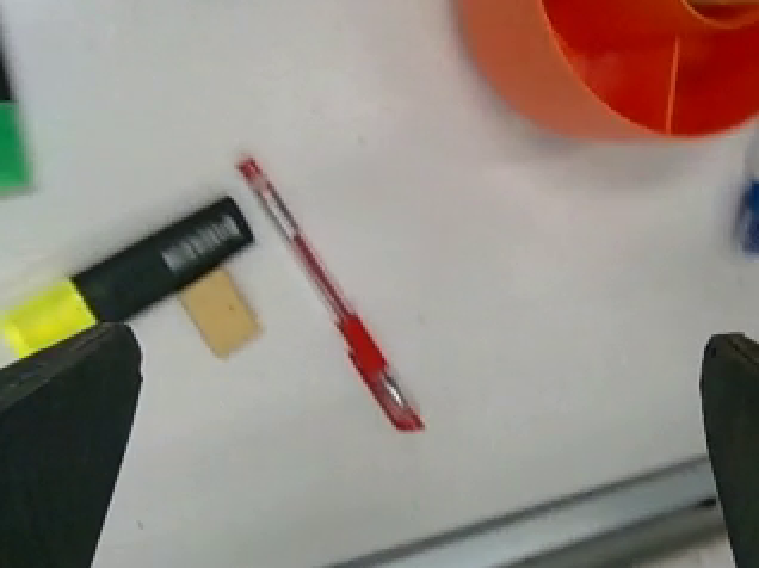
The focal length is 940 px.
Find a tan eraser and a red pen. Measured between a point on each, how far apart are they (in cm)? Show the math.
Tan eraser: at (216, 306), depth ≈ 39.3 cm
Red pen: at (366, 354), depth ≈ 42.7 cm
Difference across the image ≈ 6.5 cm
Depth difference = 42.7 - 39.3 = 3.4 cm
Distance = √(difference across the image² + depth difference²) = √(6.5² + 3.4²) = 7.3 cm
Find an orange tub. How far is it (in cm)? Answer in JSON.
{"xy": [583, 34], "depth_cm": 42.2}
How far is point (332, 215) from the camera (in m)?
0.423
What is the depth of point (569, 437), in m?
0.479
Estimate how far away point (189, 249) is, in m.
0.386
